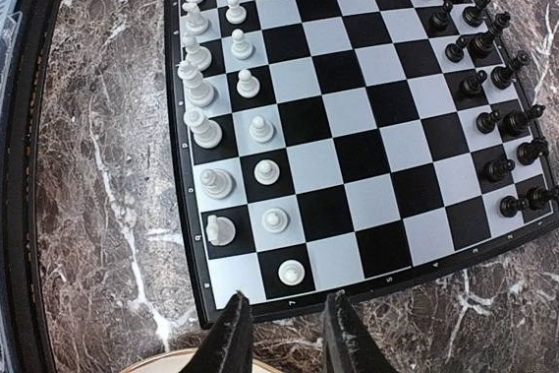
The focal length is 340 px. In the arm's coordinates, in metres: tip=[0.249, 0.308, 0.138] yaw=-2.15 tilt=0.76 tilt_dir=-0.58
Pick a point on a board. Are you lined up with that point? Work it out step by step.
Board: pixel (381, 154)
Going straight down, the gripper lands at: (289, 277)
Offset right in the picture ≈ 0.063 m
Offset up in the picture ≈ 0.078 m
Picture right, in the arm's axes = (cos(yaw), sin(yaw)) = (cos(-2.15), sin(-2.15)) = (-0.547, -0.837)
Picture up, in the arm's axes = (-sin(yaw), cos(yaw)) = (0.837, -0.547)
Move = offset right × picture right + offset up × picture up = 0.063 × (-0.547, -0.837) + 0.078 × (0.837, -0.547) = (0.031, -0.095) m
New position = tip + move = (0.249, 0.308) + (0.031, -0.095) = (0.280, 0.213) m
Distance to move = √(0.031² + (-0.095)²) = 0.100 m
Lined up (within 0.02 m)? 0.100 ≥ 0.02, so no
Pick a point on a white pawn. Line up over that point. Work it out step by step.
White pawn: pixel (249, 87)
Going straight down, the gripper lands at: (289, 277)
Offset right in the picture ≈ -0.026 m
Offset up in the picture ≈ 0.123 m
Picture right, in the arm's axes = (cos(yaw), sin(yaw)) = (cos(-2.15), sin(-2.15)) = (-0.547, -0.837)
Picture up, in the arm's axes = (-sin(yaw), cos(yaw)) = (0.837, -0.547)
Move = offset right × picture right + offset up × picture up = -0.026 × (-0.547, -0.837) + 0.123 × (0.837, -0.547) = (0.117, -0.046) m
New position = tip + move = (0.249, 0.308) + (0.117, -0.046) = (0.366, 0.262) m
Distance to move = √(0.117² + (-0.046)²) = 0.126 m
Lined up before the move (within 0.02 m)? 0.126 ≥ 0.02, so no
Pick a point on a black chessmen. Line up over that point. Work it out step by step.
Black chessmen: pixel (502, 75)
Going straight down, the gripper lands at: (289, 277)
Offset right in the picture ≈ 0.167 m
Offset up in the picture ≈ 0.134 m
Picture right, in the arm's axes = (cos(yaw), sin(yaw)) = (cos(-2.15), sin(-2.15)) = (-0.547, -0.837)
Picture up, in the arm's axes = (-sin(yaw), cos(yaw)) = (0.837, -0.547)
Move = offset right × picture right + offset up × picture up = 0.167 × (-0.547, -0.837) + 0.134 × (0.837, -0.547) = (0.021, -0.213) m
New position = tip + move = (0.249, 0.308) + (0.021, -0.213) = (0.270, 0.095) m
Distance to move = √(0.021² + (-0.213)²) = 0.214 m
Lined up before the move (within 0.02 m)? 0.214 ≥ 0.02, so no
